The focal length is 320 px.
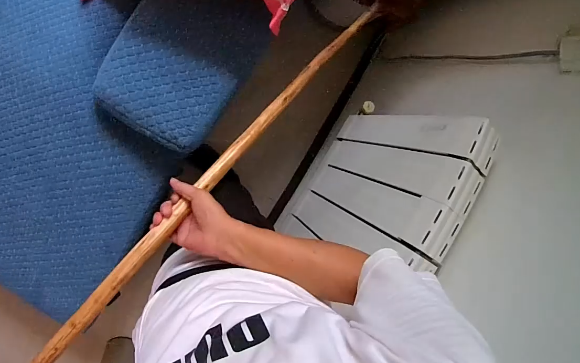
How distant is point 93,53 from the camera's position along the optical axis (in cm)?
73.9

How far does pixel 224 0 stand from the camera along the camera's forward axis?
0.789 m

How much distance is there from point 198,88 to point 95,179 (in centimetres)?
40.5

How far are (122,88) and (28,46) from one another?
393mm

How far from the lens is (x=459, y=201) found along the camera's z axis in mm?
522

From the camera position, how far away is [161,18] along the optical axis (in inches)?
28.90

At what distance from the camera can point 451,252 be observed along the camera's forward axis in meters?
0.539

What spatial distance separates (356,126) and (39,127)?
37.89 inches

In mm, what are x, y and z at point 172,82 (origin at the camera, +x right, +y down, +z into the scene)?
(-300, -256, 764)

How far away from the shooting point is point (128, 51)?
0.732 m

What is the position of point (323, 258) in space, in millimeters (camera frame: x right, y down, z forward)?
(45, 101, 415)

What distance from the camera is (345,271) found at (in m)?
0.410

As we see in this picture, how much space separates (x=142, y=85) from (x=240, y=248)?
1.826 ft

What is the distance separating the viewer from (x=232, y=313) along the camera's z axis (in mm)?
323

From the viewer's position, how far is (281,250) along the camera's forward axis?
424mm

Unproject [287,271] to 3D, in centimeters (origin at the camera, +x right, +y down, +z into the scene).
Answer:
(-0.2, 12.1, 42.5)
